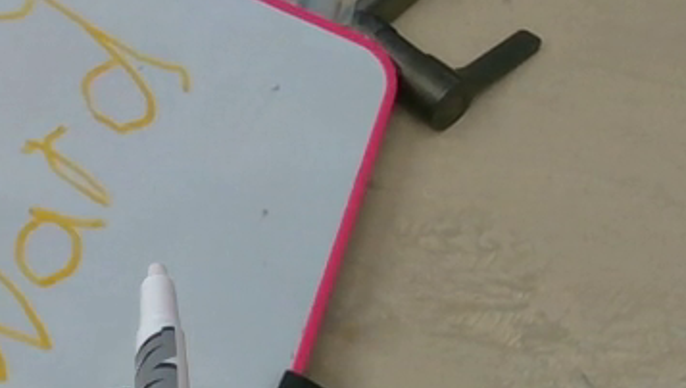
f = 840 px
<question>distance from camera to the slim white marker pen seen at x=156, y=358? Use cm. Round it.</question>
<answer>14 centimeters</answer>
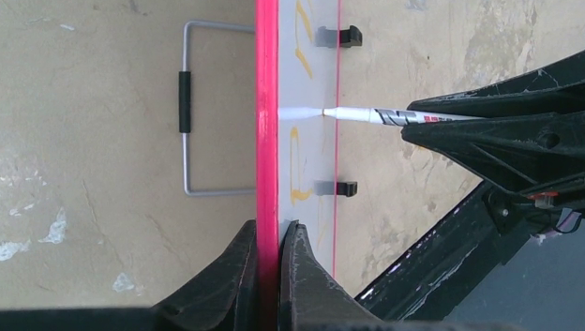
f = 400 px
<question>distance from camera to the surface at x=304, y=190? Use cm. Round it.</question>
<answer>17 centimeters</answer>
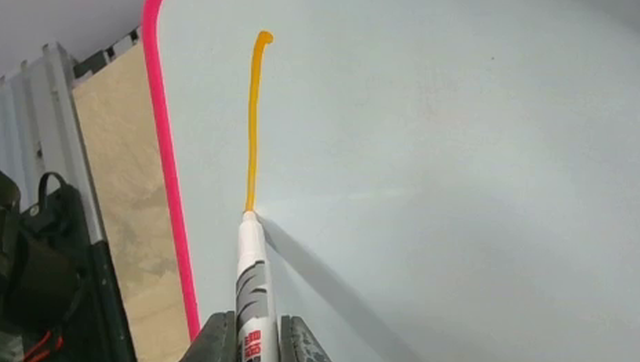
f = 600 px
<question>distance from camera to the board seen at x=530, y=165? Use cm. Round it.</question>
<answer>14 centimeters</answer>
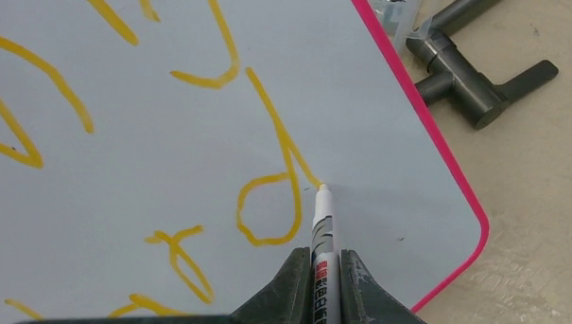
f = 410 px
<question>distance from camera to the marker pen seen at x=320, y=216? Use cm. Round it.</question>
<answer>16 centimeters</answer>
